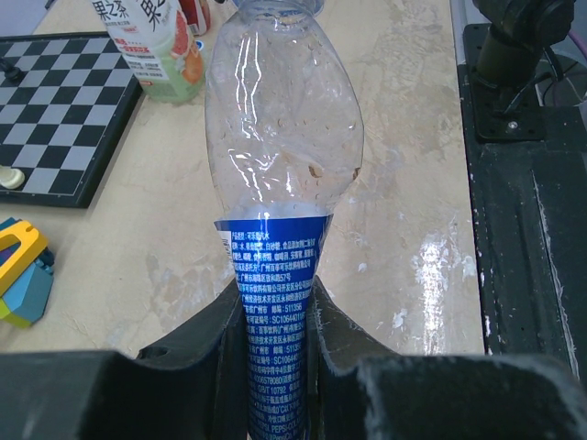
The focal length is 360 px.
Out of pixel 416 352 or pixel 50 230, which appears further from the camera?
pixel 50 230

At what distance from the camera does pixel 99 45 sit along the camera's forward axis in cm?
54.5

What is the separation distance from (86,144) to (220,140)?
16.88 inches

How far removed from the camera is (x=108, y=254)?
39.3 centimetres

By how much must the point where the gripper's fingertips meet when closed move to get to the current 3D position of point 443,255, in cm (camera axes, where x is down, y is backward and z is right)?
(0.7, -19.8, 14.8)

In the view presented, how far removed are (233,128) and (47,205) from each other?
1.364 ft

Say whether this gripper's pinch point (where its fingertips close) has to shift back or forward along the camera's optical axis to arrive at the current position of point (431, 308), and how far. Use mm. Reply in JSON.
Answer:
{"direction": "forward", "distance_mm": 176}

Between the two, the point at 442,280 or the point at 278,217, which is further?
the point at 442,280

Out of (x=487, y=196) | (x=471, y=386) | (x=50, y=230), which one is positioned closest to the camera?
(x=471, y=386)

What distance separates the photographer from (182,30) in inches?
17.00

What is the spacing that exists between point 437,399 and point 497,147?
427mm

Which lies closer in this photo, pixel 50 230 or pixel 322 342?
pixel 322 342

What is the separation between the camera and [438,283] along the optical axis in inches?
13.15

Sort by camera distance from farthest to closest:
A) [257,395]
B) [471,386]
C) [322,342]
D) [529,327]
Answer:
[529,327], [257,395], [322,342], [471,386]

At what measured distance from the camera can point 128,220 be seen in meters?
0.411

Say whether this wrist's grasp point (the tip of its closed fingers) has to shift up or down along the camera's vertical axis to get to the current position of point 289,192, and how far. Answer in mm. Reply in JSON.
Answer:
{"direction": "up", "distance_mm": 33}

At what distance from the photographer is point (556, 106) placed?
0.403 metres

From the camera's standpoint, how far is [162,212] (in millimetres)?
410

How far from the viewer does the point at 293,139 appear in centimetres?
10.3

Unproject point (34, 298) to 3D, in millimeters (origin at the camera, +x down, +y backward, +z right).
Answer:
(76, -355, -266)

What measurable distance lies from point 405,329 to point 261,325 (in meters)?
0.252

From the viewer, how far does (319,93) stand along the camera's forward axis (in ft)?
0.361

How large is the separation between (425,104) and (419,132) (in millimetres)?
45

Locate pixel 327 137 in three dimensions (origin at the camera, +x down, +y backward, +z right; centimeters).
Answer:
(-2.6, -11.0, 0.9)

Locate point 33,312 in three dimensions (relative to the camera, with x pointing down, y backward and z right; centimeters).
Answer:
(8.9, -35.4, -26.7)

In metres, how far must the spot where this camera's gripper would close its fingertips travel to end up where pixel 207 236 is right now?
0.257

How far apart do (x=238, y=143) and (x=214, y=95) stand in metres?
0.018
